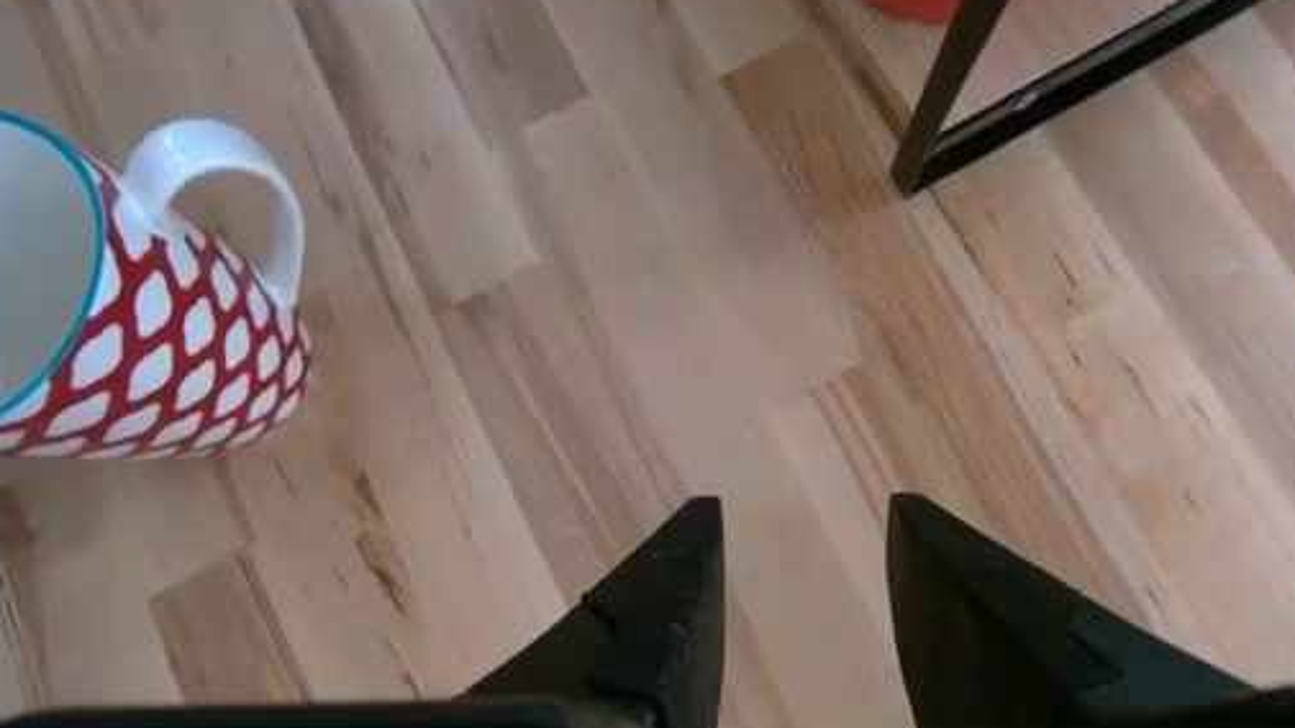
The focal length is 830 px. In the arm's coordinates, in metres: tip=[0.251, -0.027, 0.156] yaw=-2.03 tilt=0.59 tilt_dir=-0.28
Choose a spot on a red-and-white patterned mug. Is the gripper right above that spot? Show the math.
Red-and-white patterned mug: at (106, 344)
Spot straight below the gripper: (825, 556)
Gap right in the image ≈ -0.171 m
Gap up in the image ≈ 0.047 m
Image right, in the arm's axes = (cos(yaw), sin(yaw)) = (cos(-2.03), sin(-2.03)) = (-0.443, -0.896)
Image up, in the arm's axes = (-sin(yaw), cos(yaw)) = (0.896, -0.443)
Move = gap right × image right + gap up × image up = -0.171 × (-0.443, -0.896) + 0.047 × (0.896, -0.443) = (0.118, 0.132) m
Goal = tip + move = (0.251, -0.027) + (0.118, 0.132) = (0.369, 0.105) m
Distance to move = √(0.118² + 0.132²) = 0.177 m
Lined up (within 0.02 m)? 0.177 ≥ 0.02, so no
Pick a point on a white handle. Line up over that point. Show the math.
White handle: at (196, 147)
Spot straight below the gripper: (825, 556)
Gap right in the image ≈ -0.158 m
Gap up in the image ≈ 0.100 m
Image right, in the arm's axes = (cos(yaw), sin(yaw)) = (cos(-2.03), sin(-2.03)) = (-0.443, -0.896)
Image up, in the arm's axes = (-sin(yaw), cos(yaw)) = (0.896, -0.443)
Move = gap right × image right + gap up × image up = -0.158 × (-0.443, -0.896) + 0.100 × (0.896, -0.443) = (0.160, 0.097) m
Goal = tip + move = (0.251, -0.027) + (0.160, 0.097) = (0.411, 0.070) m
Distance to move = √(0.160² + 0.097²) = 0.187 m
Already lined up (within 0.02 m)? 0.187 ≥ 0.02, so no
